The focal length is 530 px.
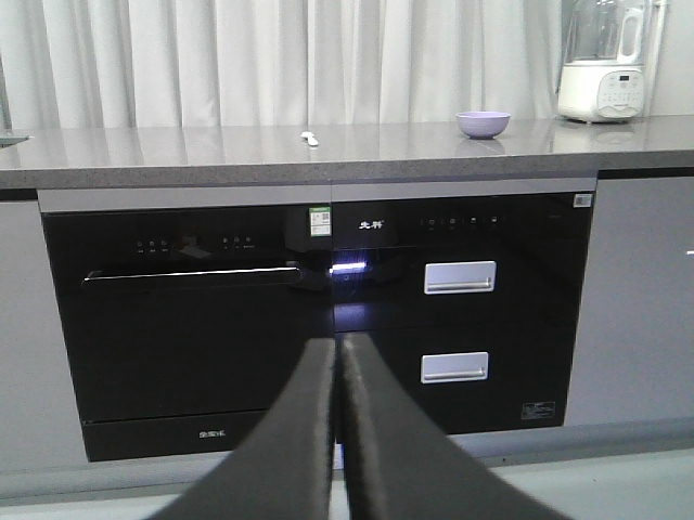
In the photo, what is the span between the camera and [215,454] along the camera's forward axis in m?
1.31

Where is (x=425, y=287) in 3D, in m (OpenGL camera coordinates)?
(0.206, -0.115, -1.224)

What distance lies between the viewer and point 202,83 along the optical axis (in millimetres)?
1631

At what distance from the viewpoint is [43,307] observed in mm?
1140

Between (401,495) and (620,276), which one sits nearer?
(401,495)

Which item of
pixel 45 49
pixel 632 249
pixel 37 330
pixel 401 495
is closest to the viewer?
pixel 401 495

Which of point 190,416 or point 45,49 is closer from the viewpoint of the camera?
point 190,416

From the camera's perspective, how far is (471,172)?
113.0 centimetres

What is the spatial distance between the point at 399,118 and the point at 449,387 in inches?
33.33

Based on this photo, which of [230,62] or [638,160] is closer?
[638,160]

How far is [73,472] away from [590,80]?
5.599ft

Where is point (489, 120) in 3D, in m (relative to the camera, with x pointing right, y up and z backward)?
(0.374, 0.283, -1.303)

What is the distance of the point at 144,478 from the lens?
1317 millimetres

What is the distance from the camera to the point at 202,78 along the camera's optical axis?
1.63m

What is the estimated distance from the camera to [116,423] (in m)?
1.25

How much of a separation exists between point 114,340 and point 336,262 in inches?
20.27

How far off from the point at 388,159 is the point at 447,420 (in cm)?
68.6

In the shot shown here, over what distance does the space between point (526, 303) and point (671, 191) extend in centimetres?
39.9

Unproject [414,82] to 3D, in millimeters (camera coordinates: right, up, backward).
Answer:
(252, 490, -1701)

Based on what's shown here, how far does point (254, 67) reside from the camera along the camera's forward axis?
5.412ft

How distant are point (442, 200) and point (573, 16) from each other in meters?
0.90

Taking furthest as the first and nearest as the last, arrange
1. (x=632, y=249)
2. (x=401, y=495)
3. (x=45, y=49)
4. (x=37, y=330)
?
(x=45, y=49) > (x=632, y=249) > (x=37, y=330) > (x=401, y=495)

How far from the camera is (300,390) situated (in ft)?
0.30
